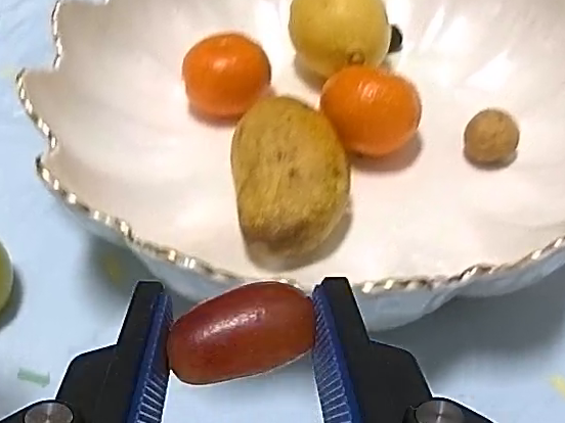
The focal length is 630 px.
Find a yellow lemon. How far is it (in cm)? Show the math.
Position in the image: (338, 25)
Endpoints: (290, 38), (385, 7)
Span in the image = sqrt((385 - 290)**2 + (38 - 7)**2) = 100 px
Actual span ~ 5.2 cm
Distance from the camera = focal length * actual span / span in the image = 630 * 5.2 / 100 = 32.8 cm
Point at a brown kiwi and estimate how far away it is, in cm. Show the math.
Position in the image: (289, 191)
Endpoints: (234, 188), (350, 171)
Span in the image = sqrt((350 - 234)**2 + (188 - 171)**2) = 117 px
Actual span ~ 4.7 cm
Distance from the camera = focal length * actual span / span in the image = 630 * 4.7 / 117 = 25.3 cm
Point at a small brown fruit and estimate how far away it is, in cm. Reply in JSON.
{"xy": [491, 137], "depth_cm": 27.1}
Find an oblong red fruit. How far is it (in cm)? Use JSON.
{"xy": [241, 334], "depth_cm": 11.0}
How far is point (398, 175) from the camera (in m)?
0.286
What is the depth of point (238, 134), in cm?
27.1
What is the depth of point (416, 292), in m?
0.166
